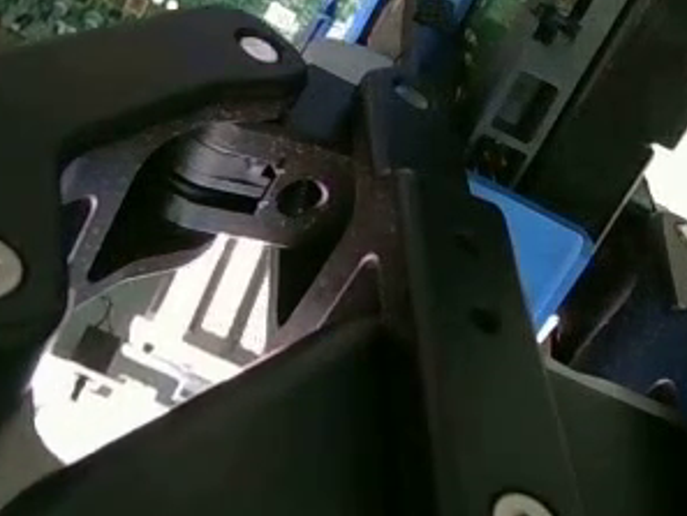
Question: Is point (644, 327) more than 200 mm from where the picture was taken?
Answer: nope

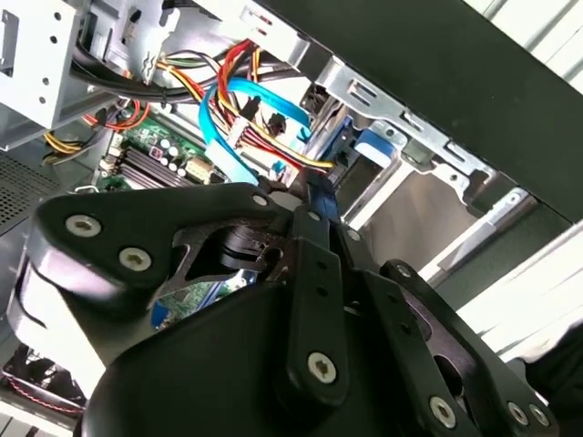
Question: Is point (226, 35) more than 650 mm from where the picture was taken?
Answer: nope

